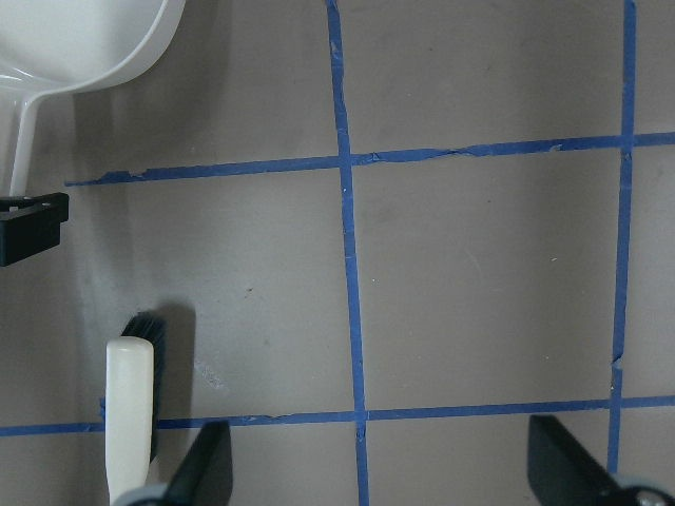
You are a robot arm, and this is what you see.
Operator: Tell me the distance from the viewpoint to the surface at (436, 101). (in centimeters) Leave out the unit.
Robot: 41.3
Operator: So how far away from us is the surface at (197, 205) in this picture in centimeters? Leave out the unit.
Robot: 43.7
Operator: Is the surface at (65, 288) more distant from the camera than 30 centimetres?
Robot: yes
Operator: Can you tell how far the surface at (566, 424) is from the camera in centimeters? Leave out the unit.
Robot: 46.4
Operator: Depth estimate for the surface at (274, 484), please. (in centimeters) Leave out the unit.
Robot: 48.6
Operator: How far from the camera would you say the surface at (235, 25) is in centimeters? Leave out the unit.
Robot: 40.8
